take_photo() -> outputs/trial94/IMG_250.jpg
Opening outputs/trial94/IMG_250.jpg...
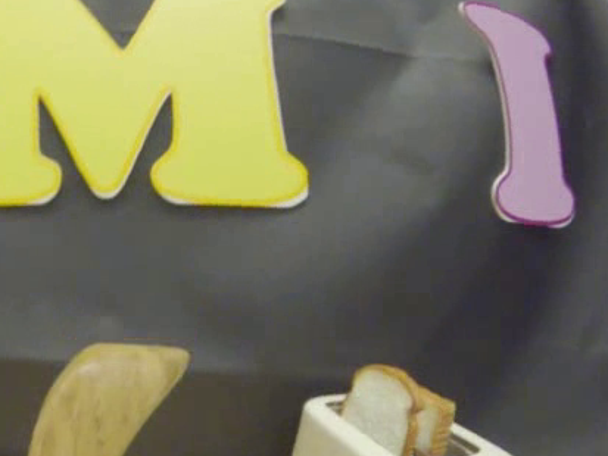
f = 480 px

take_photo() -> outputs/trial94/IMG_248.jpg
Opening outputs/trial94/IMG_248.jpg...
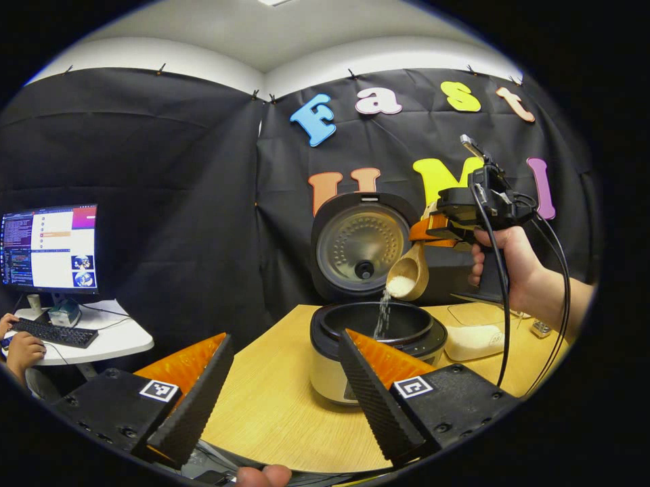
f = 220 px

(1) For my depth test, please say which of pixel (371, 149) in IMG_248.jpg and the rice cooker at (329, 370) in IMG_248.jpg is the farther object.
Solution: pixel (371, 149) in IMG_248.jpg
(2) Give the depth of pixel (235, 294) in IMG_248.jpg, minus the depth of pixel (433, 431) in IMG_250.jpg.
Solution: 543mm
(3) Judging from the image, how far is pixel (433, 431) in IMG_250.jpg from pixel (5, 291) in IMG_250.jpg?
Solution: roughly 431mm
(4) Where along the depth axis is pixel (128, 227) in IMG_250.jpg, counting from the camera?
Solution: roughly 451mm
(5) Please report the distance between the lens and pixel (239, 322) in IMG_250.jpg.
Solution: roughly 466mm
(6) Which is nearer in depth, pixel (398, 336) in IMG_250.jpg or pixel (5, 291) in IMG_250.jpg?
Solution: pixel (5, 291) in IMG_250.jpg
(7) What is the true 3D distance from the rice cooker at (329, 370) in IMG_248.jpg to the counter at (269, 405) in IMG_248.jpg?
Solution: roughly 148mm
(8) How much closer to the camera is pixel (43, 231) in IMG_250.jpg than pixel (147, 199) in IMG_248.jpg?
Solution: 156mm
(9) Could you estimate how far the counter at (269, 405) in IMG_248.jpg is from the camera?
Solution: roughly 251mm
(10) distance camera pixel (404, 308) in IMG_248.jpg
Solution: roughly 386mm
